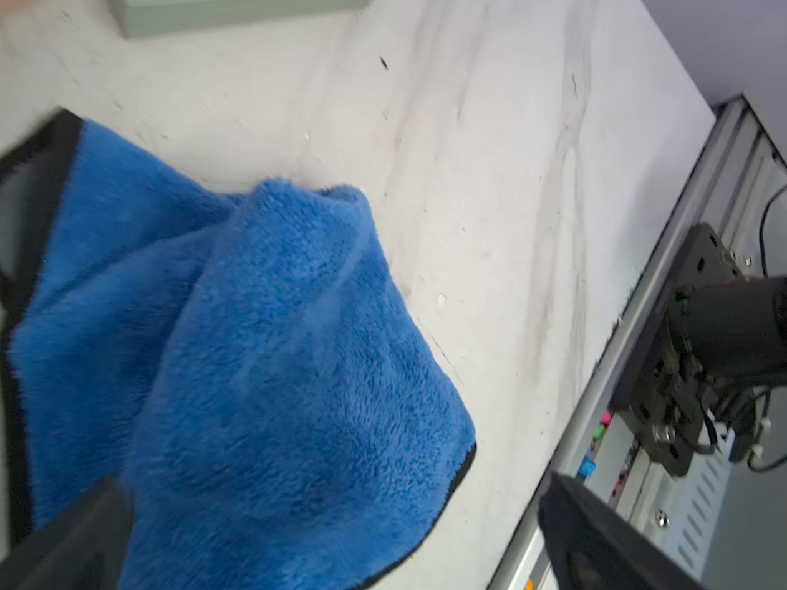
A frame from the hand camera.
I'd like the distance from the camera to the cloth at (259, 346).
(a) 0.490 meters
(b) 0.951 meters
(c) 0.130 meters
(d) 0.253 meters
(c)
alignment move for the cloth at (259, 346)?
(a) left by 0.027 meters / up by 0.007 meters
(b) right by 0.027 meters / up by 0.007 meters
(a)
